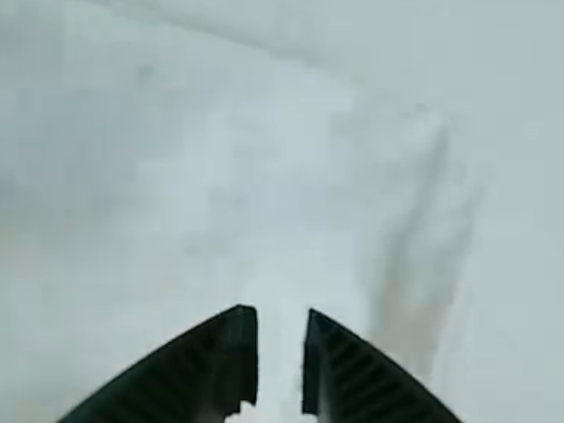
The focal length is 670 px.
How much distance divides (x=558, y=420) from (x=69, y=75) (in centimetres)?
21.1

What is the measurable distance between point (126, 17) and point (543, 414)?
20.3 centimetres

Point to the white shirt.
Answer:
[101,173]

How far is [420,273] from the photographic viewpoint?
0.238 metres

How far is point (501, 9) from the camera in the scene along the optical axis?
265 mm

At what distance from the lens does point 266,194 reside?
0.722 ft

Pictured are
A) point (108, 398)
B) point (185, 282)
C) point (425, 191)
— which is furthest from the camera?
point (425, 191)

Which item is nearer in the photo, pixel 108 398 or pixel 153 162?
pixel 108 398

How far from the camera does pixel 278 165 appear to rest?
223 millimetres

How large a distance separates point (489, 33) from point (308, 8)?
2.99 inches

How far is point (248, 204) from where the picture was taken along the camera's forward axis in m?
0.217

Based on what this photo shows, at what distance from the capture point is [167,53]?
21.3 cm

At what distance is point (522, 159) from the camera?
26.0cm

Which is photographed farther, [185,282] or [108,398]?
[185,282]

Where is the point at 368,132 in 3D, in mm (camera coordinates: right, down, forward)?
(30, -27, 236)

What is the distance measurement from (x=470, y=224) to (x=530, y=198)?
1.17 inches

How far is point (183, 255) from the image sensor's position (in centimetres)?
20.5

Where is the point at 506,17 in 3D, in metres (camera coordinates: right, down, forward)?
(0.087, -0.076, 0.266)
